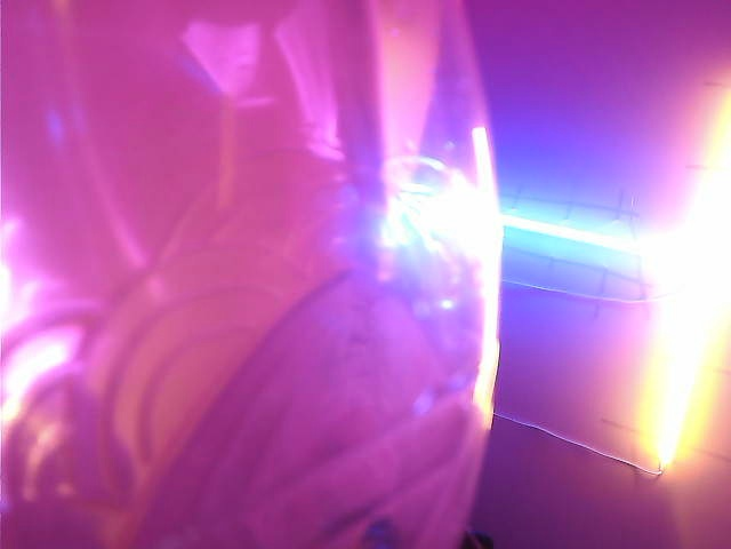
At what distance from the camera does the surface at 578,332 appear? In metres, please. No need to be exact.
Around 1.7 m.
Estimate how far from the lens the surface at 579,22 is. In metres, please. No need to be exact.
Around 1.7 m.
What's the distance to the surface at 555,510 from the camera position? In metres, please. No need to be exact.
Around 1.6 m.
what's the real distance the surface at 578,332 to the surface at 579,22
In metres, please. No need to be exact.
Around 1.0 m.
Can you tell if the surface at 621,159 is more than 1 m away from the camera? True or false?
True.
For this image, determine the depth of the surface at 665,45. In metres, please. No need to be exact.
Around 1.6 m.
